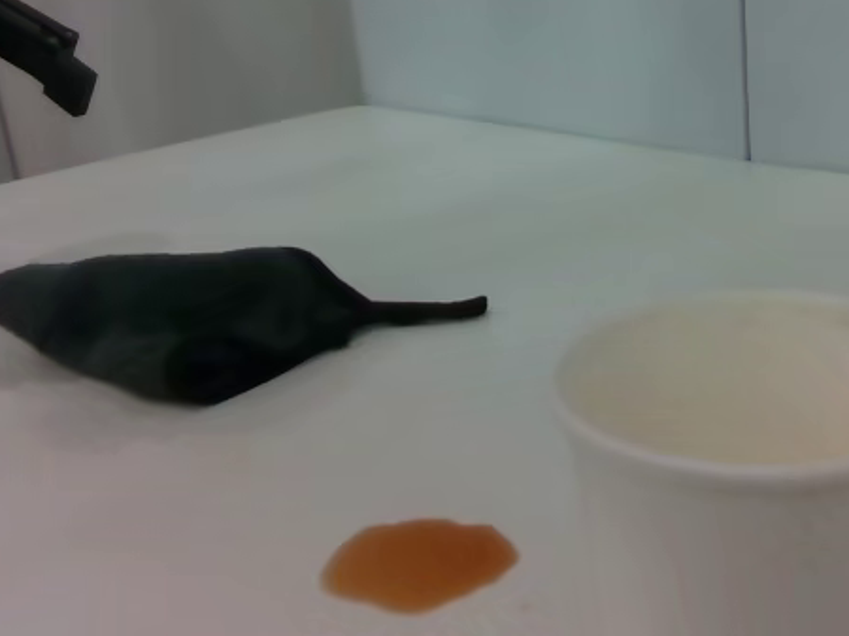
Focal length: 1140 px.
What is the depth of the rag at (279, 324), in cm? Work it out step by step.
Actual size ≈ 16.9 cm
Opposite edges: (19, 337), (483, 314)
Size in pixels = √((483 - 19)² + (337 - 314)²) = 465 px
Depth = focal length × actual size / size in pixels = 1140 × 16.9 / 465 = 41.4 cm
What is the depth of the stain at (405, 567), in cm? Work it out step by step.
Actual size ≈ 4.9 cm
Opposite edges: (325, 567), (512, 567)
Size in pixels = 512 - 325 = 187 px
Depth = focal length × actual size / size in pixels = 1140 × 4.9 / 187 = 29.9 cm
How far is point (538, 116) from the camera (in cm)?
75.6
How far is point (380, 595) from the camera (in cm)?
28.0
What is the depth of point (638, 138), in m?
0.695
